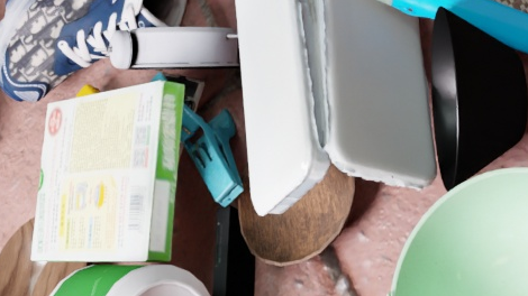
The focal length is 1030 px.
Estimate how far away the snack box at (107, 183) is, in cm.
80.5
